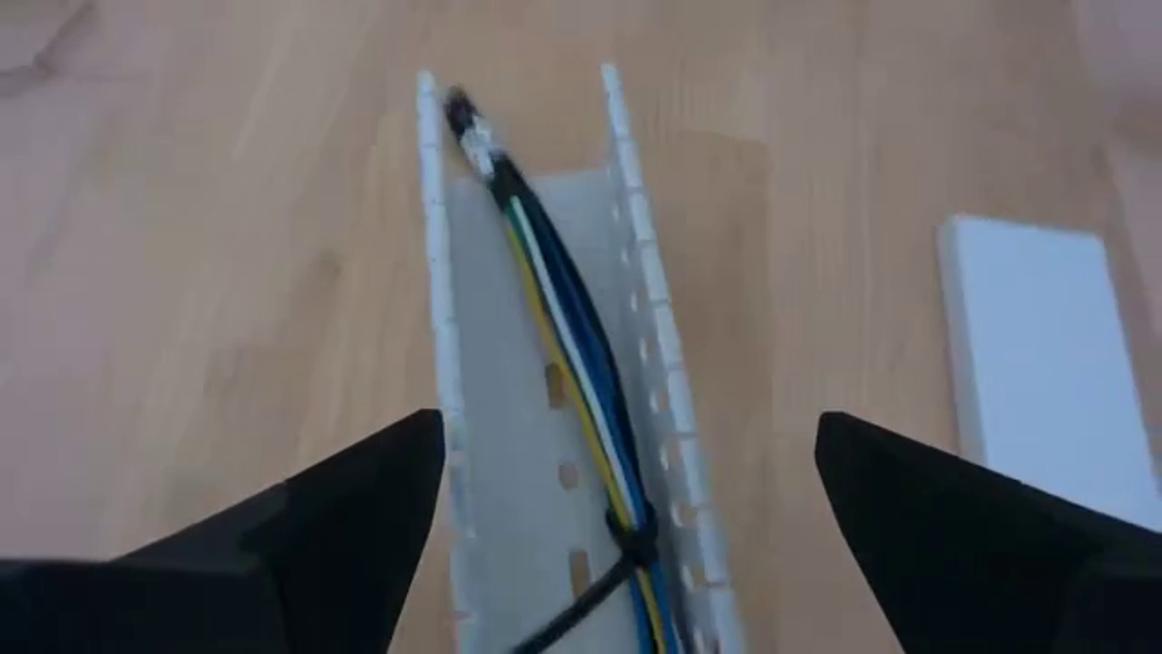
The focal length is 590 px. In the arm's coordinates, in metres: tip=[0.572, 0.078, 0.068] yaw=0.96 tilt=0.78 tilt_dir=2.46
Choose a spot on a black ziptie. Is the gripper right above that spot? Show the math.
Black ziptie: at (629, 542)
Where the gripper would land: (611, 483)
Error right in the picture ≈ 0.004 m
Error up in the picture ≈ -0.014 m
Picture right, in the arm's axes = (cos(yaw), sin(yaw)) = (cos(0.96), sin(0.96)) = (0.574, 0.819)
Picture up, in the arm's axes = (-sin(yaw), cos(yaw)) = (-0.819, 0.574)
Move = error right × picture right + error up × picture up = 0.004 × (0.574, 0.819) + (-0.014) × (-0.819, 0.574) = (0.014, -0.005) m
Target = tip + move = (0.572, 0.078) + (0.014, -0.005) = (0.586, 0.073) m
Distance to move = √(0.014² + (-0.005)²) = 0.015 m
Lined up (within 0.02 m)? 0.015 < 0.02, so yes
